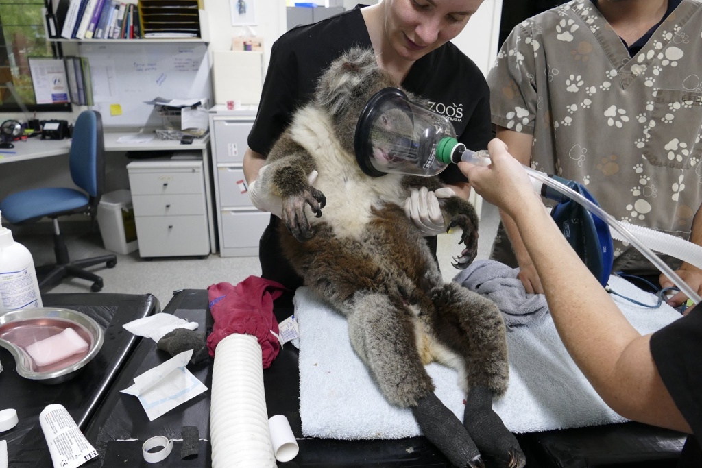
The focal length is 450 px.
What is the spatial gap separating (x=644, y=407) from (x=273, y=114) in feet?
4.22

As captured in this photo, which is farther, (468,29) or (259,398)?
(468,29)

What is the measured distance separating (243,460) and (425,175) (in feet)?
2.78

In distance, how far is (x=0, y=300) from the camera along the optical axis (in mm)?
1223

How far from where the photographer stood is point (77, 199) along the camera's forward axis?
11.9ft

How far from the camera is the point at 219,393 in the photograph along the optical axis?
3.25 ft

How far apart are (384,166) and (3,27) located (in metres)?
4.75

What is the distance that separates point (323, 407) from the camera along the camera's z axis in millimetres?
1024

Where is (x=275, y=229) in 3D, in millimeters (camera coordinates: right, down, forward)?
(-288, -16, 1720)

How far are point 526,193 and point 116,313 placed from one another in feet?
4.22

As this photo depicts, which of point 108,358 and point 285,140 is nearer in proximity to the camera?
point 108,358

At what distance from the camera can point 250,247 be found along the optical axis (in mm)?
4445

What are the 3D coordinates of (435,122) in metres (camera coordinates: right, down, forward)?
(0.23, -0.31, 1.24)

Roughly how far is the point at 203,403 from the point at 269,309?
401 millimetres

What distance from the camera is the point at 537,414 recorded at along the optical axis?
104 centimetres

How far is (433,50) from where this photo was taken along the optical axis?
1.45 metres

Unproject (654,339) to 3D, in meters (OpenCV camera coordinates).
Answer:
(0.48, 0.17, 0.70)

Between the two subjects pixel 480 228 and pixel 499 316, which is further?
pixel 480 228

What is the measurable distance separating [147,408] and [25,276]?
545mm

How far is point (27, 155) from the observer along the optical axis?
11.7 feet

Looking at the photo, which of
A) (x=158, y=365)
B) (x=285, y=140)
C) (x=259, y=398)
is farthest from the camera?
(x=285, y=140)

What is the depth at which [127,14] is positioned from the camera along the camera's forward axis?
4043 mm

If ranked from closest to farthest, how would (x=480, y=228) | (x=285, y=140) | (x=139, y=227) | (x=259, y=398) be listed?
(x=259, y=398)
(x=285, y=140)
(x=139, y=227)
(x=480, y=228)
